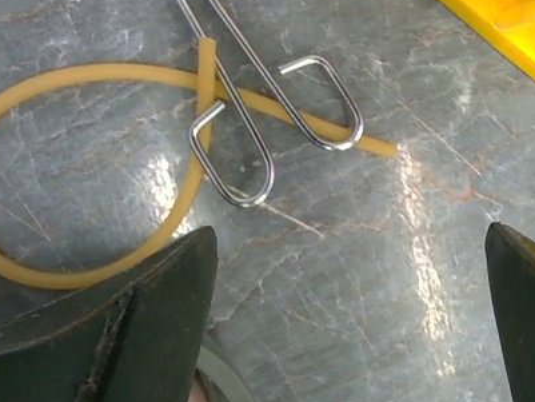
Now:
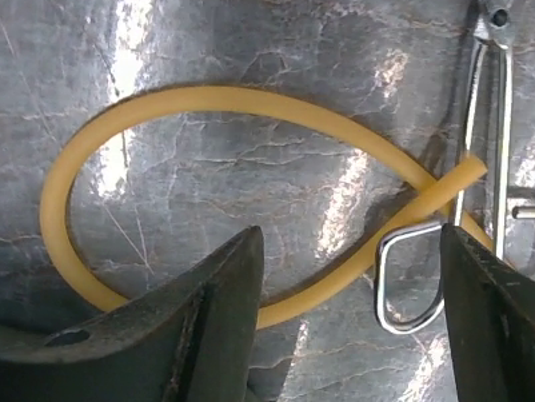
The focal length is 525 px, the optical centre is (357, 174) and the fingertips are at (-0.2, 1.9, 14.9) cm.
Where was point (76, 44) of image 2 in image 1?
out of view
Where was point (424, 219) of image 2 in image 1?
[209, 106]
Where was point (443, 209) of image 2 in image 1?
[219, 91]
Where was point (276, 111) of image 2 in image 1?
[69, 80]
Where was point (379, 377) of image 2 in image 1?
[287, 269]
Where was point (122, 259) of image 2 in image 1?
[29, 242]
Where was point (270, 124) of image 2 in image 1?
[74, 94]
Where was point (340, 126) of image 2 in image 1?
[120, 70]
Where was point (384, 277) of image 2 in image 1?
[211, 164]
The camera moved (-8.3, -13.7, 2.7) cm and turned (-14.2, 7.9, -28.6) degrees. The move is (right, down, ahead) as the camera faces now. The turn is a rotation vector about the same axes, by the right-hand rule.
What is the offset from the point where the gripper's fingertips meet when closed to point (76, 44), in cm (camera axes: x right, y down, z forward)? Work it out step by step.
Match in image 1: out of view, so can't triangulate
Depth ≈ 14.6 cm
Right of the camera = (x − centre x) × depth ÷ focal length = (76 − 357) × 14.6 ÷ 525 = -7.8 cm
Down from the camera = (y − centre y) × depth ÷ focal length = (44 − 174) × 14.6 ÷ 525 = -3.6 cm
From the fingertips = (right, down, depth) − fingertips = (-7.8, -3.6, 14.6) − (-0.2, 1.9, 14.9) = (-7.6, -5.5, -0.3) cm
Would the fingertips close on that exact spot? no
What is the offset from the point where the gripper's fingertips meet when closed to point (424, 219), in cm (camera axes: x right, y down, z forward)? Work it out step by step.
Match in image 1: (209, 106)
Lens distortion: small
With the camera's turn undone = (209, 106) rotated by (14.2, -7.9, 28.6) degrees = (207, -128)
Shift in y = -128 − 219 = -347 px
Pixels from centre = -128 − 174 = -302 px
Depth = (focal length × move down − pixels from centre × move ahead) ÷ shift = (525 × (-13.7) − (-302) × 2.7) ÷ (-347) = (-7192.5 − (-815.4)) ÷ (-347) = -6377.1 ÷ (-347) = 18.4 cm
Right of the camera = (x − centre x) × depth ÷ focal length = (424 − 357) × 18.4 ÷ 525 = 2.3 cm
Down from the camera = (y − centre y) × depth ÷ focal length = (219 − 174) × 18.4 ÷ 525 = 1.6 cm
From the fingertips = (right, down, depth) − fingertips = (2.3, 1.6, 18.4) − (-0.2, 1.9, 14.9) = (2.5, -0.3, 3.5) cm
Would the fingertips close on that exact spot? no
